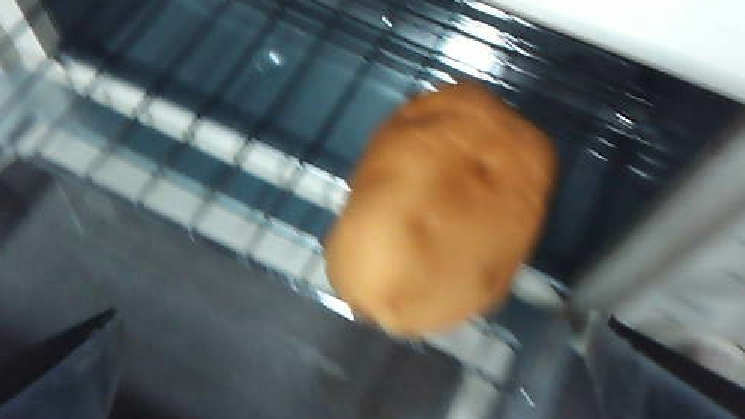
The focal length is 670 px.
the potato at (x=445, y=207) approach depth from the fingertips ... 6.5 cm
